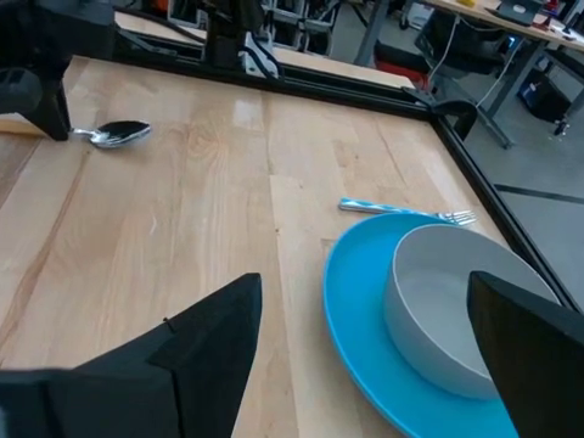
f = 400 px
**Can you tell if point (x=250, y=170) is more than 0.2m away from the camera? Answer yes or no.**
yes

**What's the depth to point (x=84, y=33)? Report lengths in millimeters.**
It's 348mm away.

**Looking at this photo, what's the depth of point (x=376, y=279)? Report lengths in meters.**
Estimated at 0.370m.

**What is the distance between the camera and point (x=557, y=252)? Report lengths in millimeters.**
I'd say 1947mm.

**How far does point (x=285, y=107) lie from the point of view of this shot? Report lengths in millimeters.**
Roughly 580mm from the viewpoint.

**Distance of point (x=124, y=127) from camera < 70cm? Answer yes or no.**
yes

